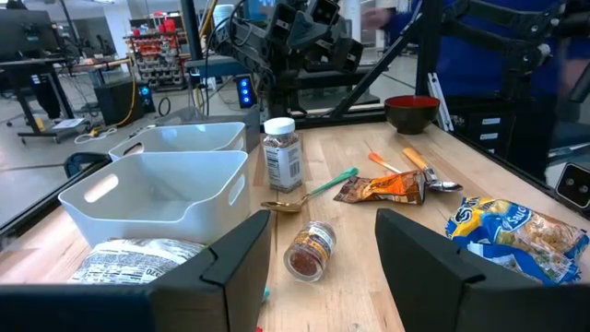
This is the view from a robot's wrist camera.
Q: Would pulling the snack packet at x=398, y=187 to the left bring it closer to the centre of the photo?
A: Yes
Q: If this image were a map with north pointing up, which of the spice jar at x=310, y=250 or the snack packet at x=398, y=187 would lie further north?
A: The snack packet
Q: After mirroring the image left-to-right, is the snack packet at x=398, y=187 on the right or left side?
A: Left
